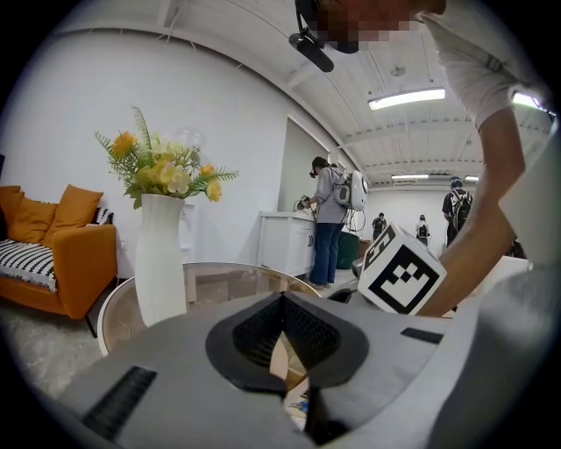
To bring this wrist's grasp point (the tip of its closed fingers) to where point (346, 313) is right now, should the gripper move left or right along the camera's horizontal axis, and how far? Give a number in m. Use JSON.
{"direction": "right", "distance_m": 0.030}

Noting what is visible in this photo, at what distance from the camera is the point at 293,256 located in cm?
130.2

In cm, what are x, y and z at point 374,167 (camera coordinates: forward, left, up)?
(354.2, -302.9, 187.1)

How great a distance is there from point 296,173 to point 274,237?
49.19 inches

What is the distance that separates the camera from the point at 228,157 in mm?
1264

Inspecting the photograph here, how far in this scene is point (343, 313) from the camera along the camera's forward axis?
0.06 m

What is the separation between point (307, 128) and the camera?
7.183ft

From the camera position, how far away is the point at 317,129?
2311 millimetres

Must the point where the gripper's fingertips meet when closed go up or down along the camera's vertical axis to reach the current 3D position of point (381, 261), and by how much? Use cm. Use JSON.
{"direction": "up", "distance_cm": 2.0}

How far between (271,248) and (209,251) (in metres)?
0.64

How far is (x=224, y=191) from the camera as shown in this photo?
1.27 meters

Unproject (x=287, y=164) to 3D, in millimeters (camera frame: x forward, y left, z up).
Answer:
(1934, -97, 936)

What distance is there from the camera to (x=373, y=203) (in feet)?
14.77

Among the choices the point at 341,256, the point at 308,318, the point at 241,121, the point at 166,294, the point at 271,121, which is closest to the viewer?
the point at 308,318

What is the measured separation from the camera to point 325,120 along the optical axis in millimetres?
2148

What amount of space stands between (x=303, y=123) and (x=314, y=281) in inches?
103.07

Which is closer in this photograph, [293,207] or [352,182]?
[352,182]

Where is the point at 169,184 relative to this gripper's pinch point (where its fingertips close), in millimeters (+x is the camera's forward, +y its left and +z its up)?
(50, 175, 114)

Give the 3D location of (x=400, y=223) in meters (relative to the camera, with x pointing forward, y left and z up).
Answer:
(3.791, -4.274, 0.062)

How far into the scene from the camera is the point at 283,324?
9.4cm

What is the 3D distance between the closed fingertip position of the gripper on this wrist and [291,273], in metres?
1.27

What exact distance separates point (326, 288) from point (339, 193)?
3.528 ft

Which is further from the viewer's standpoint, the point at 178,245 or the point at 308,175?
the point at 308,175

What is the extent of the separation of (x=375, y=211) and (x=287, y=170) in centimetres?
433.5

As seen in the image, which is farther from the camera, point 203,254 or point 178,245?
point 203,254

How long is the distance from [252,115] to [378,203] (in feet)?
16.84

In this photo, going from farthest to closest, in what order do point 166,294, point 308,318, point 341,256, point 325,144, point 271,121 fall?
point 325,144 > point 341,256 > point 271,121 > point 166,294 > point 308,318
